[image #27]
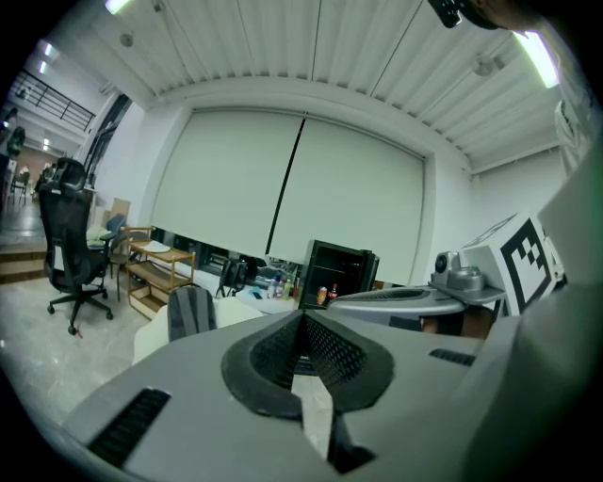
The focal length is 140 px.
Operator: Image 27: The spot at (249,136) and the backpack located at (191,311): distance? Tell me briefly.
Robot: They're about 5.8 feet apart.
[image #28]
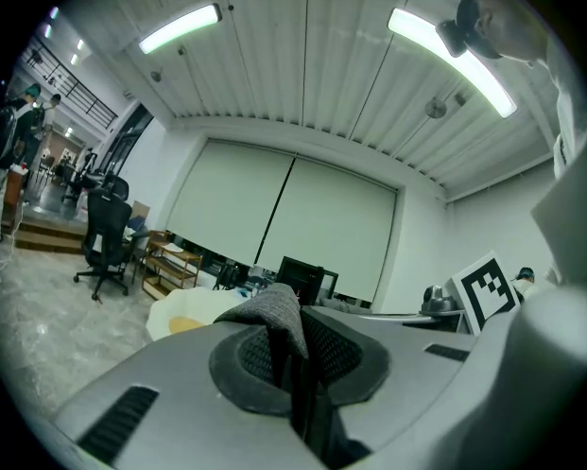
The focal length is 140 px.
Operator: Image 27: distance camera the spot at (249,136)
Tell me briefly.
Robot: It's 4.6 feet away.
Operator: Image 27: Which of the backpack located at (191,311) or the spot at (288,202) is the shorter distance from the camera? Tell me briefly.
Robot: The backpack located at (191,311) is in front.
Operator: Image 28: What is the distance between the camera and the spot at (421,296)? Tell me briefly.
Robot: Looks like 4.9 feet.
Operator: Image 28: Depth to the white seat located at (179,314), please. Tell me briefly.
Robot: 3.1 feet or so.
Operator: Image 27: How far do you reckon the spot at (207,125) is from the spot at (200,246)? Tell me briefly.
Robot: That's roughly 5.2 feet.
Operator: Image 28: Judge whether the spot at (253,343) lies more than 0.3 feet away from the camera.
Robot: No.
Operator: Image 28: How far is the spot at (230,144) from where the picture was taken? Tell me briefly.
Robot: Somewhere near 6.9 feet.
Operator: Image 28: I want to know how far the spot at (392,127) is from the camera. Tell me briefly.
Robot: It's roughly 4.1 feet from the lens.
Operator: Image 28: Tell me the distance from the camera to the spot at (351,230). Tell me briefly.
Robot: Its depth is about 6.1 feet.
